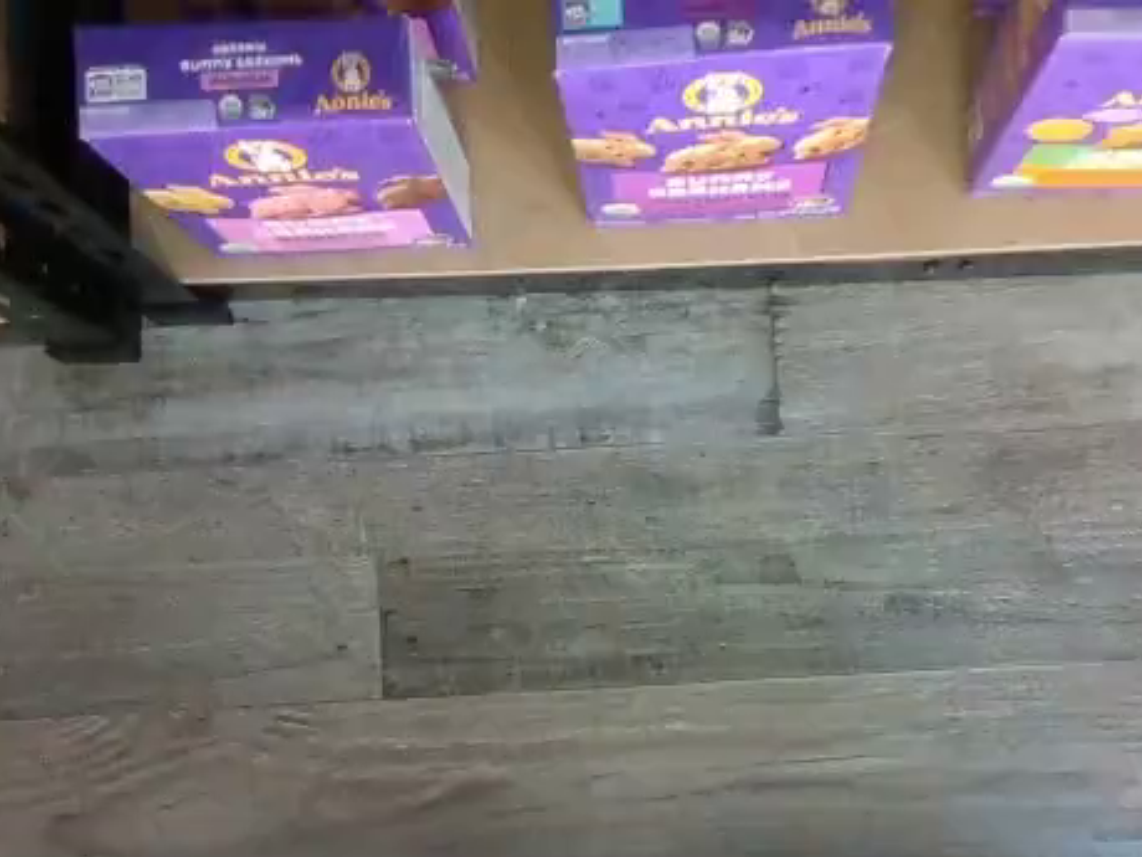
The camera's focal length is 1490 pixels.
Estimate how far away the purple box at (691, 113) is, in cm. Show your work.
Physical span ≈ 13.7 cm
Endpoints: (567, 113), (872, 113)
Span in pixels = 872 - 567 = 305 px
Depth = focal length × physical span / span in pixels = 1490 × 13.7 / 305 = 66.9 cm
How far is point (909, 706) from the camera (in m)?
0.86
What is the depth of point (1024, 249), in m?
0.82
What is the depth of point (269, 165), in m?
0.66
